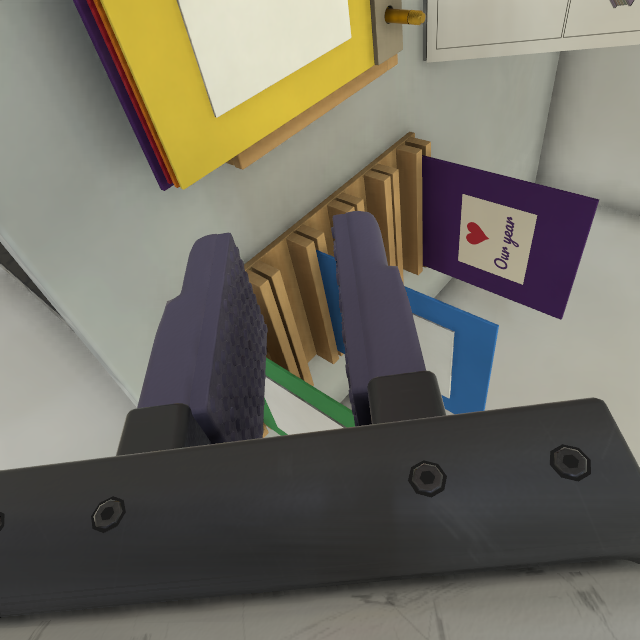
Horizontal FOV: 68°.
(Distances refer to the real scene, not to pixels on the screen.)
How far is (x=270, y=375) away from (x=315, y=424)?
0.129 ft

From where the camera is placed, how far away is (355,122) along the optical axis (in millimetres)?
342

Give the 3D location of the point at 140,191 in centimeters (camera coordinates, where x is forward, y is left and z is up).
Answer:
(23.9, 9.0, 6.4)

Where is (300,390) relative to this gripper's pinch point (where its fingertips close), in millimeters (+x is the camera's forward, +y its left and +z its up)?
(133, 4, -50)

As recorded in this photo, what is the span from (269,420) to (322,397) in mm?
116

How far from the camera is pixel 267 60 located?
0.20 metres

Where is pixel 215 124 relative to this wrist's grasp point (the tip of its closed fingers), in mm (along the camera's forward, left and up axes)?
(61, 35, 67)

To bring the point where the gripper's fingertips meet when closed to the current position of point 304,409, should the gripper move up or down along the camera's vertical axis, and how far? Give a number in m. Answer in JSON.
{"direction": "down", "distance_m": 0.063}

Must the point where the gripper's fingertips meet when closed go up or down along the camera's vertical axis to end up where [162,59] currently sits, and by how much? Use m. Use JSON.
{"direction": "up", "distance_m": 0.079}

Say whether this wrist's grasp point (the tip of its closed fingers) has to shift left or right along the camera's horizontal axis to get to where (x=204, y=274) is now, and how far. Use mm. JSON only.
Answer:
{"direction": "left", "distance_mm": 19}

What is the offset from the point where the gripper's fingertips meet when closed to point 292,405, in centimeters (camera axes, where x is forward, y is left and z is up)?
(15.6, 1.0, -6.3)

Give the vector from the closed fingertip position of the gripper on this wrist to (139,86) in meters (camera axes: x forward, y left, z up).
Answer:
(0.033, 0.055, 0.069)

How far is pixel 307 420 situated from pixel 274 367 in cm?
4.3

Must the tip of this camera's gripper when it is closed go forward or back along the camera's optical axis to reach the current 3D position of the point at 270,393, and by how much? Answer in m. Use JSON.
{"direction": "forward", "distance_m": 0.170}

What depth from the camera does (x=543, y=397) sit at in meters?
0.48

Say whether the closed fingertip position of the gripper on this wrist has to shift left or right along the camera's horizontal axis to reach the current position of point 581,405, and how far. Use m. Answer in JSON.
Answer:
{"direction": "right", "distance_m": 0.042}

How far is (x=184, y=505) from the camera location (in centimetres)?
6.4

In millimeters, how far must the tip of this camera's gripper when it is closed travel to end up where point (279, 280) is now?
179

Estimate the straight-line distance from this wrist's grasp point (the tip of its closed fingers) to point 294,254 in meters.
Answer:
0.20

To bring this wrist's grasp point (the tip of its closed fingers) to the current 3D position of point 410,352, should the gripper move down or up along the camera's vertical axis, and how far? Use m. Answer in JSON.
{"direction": "down", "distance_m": 0.017}
